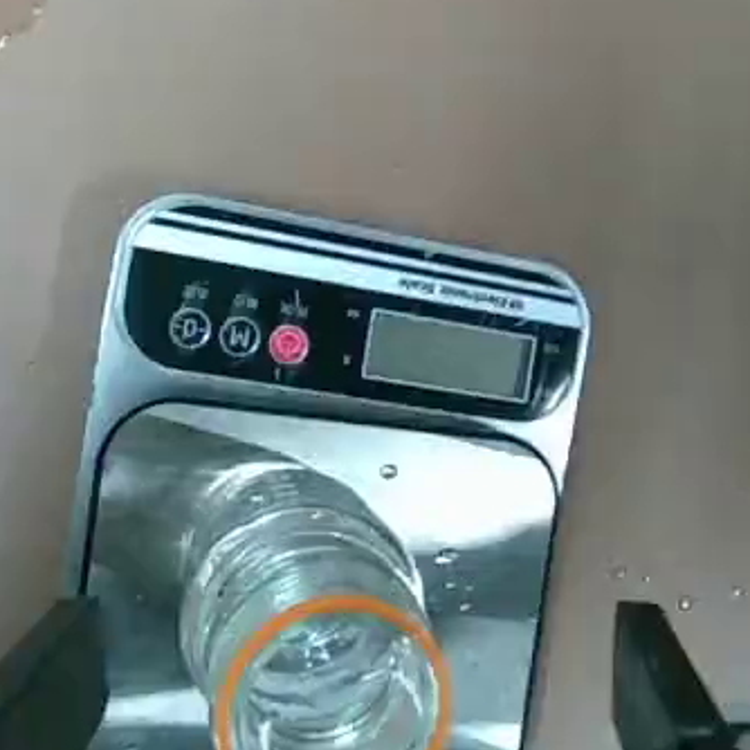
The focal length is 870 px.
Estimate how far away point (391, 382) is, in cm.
26.6
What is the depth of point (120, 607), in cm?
24.6
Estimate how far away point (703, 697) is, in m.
0.111
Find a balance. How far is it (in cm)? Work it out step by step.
Pixel: (333, 409)
Edges: (75, 519), (543, 593)
Span in pixels = √((543 − 75)² + (593 − 519)²) = 474 px
True span ≈ 14.0 cm
Depth = focal length × true span / span in pixels = 870 × 14.0 / 474 = 25.7 cm
